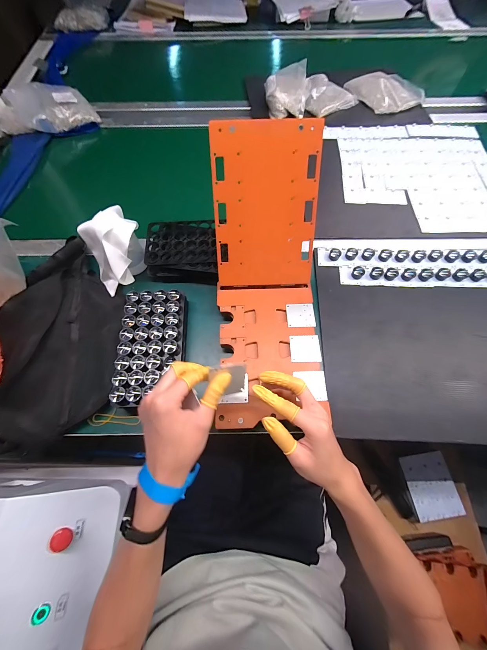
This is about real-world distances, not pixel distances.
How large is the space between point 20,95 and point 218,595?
1.188 metres

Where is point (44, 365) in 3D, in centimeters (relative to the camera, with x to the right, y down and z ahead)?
(-32.3, 6.5, 40.0)

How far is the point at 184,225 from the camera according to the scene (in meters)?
0.484

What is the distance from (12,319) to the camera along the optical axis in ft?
1.366

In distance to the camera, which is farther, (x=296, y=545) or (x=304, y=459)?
(x=296, y=545)

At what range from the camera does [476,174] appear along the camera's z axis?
23.18 inches

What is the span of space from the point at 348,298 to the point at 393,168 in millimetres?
395

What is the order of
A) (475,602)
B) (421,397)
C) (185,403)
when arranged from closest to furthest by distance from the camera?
(185,403), (421,397), (475,602)

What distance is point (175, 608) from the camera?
0.383 meters

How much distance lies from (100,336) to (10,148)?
0.657 meters

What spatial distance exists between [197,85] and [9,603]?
1.533 m

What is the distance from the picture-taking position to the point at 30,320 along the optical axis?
42.0cm

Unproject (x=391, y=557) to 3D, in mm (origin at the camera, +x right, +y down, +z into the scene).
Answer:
(188, 295, 313)

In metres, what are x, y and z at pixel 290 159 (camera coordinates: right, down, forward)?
(0.068, -0.240, 0.357)

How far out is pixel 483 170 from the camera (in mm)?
595

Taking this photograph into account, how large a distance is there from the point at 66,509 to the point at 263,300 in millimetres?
477

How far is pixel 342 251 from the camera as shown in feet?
1.643

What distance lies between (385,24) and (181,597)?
1.788 m

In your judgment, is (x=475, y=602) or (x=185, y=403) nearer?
(x=185, y=403)

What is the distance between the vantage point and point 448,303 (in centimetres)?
46.2

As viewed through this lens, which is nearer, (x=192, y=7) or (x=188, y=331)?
(x=188, y=331)

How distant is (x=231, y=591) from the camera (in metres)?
0.373

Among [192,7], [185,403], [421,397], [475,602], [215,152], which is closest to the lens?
[185,403]
